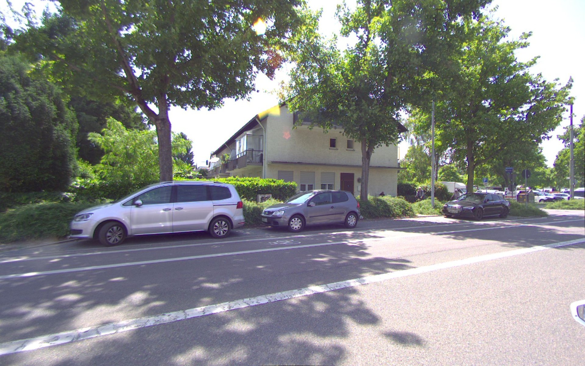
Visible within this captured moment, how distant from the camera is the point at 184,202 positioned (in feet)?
28.8

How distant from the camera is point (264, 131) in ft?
73.7

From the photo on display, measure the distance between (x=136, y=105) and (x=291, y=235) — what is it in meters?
7.50

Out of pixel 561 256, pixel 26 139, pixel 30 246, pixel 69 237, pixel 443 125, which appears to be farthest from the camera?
pixel 443 125

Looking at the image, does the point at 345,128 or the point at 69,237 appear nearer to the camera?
the point at 69,237

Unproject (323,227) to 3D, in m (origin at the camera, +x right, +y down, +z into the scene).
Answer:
(1.09, 1.55, 11.31)

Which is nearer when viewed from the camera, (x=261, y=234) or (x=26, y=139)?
(x=261, y=234)

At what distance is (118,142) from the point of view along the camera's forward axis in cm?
1491

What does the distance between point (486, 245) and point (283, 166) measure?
1641cm

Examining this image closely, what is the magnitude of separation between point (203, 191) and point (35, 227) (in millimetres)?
4865

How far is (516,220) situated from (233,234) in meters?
13.6

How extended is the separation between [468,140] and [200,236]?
20009mm

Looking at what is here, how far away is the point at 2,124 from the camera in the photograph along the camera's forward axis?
430 inches

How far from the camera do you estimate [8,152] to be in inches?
444

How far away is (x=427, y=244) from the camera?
7.77 m

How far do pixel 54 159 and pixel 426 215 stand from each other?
59.7ft

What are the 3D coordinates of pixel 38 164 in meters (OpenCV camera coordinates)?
(-10.25, -0.78, 12.02)

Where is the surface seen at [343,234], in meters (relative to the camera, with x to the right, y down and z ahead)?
(1.58, 1.53, 9.72)

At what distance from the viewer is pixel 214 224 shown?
9.30 meters

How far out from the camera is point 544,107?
60.6ft

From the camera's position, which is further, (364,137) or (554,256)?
(364,137)

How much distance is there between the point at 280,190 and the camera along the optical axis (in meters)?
17.7

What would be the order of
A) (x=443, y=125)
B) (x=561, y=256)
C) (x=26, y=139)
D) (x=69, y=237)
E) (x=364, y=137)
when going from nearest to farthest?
(x=561, y=256), (x=69, y=237), (x=26, y=139), (x=364, y=137), (x=443, y=125)
